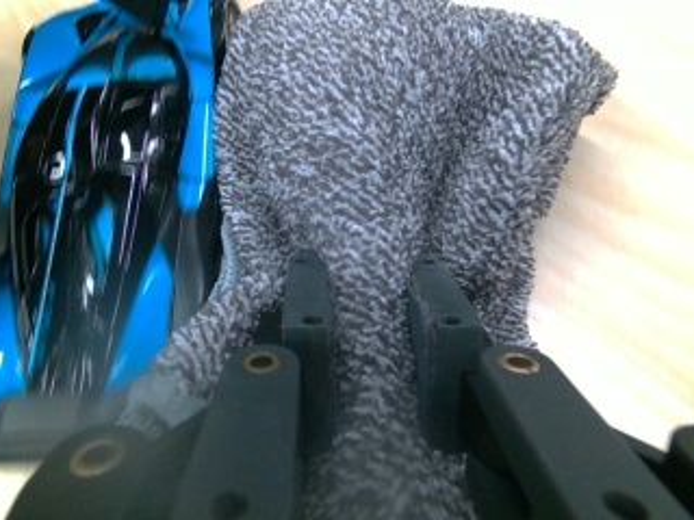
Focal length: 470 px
depth to the car at (81, 217):
105 mm
closer to camera (the spot at (617, 345) vs the spot at (460, 187)):
The spot at (460, 187)
the spot at (400, 204) depth:
84 mm
